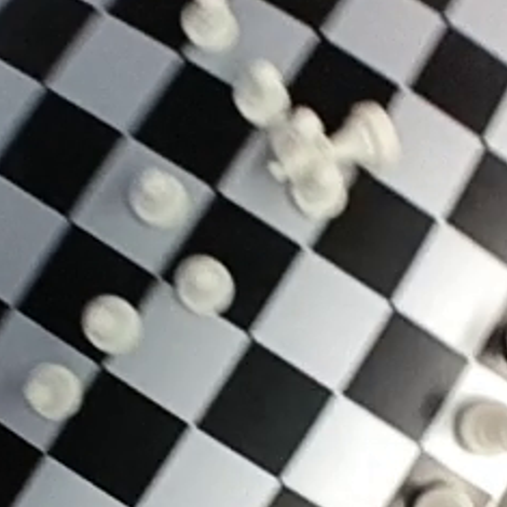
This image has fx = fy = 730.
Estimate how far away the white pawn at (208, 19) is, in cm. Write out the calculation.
Real span ≈ 1.6 cm
Opposite edges: (183, 32), (230, 8)
Apparent span = √((230 − 183)² + (32 − 8)²) = 53 px
Depth = focal length × real span / apparent span = 730 × 1.6 / 53 = 22.0 cm
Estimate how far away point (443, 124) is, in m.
0.22
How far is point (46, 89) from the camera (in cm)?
22.1
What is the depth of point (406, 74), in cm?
22.0
